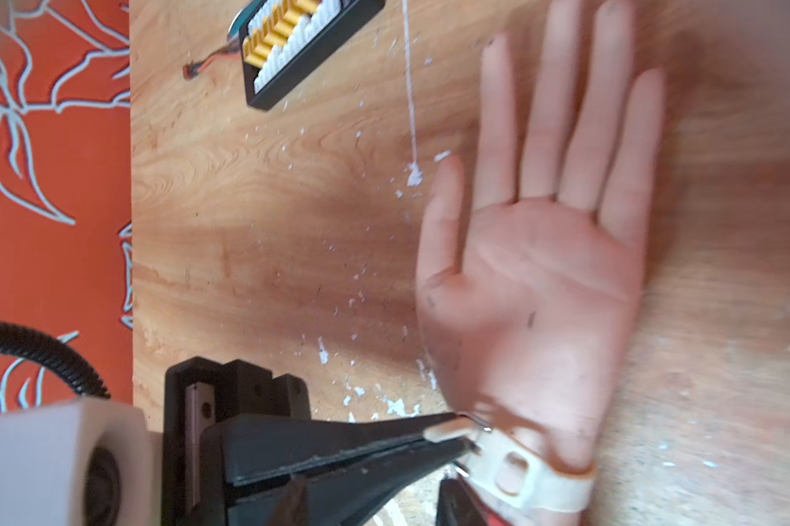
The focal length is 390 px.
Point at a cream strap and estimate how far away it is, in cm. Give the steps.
Position in the image: (556, 490)
Endpoints: (495, 495), (516, 440)
Span in the image = √((516 − 495)² + (495 − 440)²) = 59 px
Physical span ≈ 2.2 cm
Depth = focal length × physical span ÷ span in the image = 390 × 2.2 ÷ 59 = 14.5 cm
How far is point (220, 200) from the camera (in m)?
0.408
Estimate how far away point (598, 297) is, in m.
0.143
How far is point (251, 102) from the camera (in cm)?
32.5
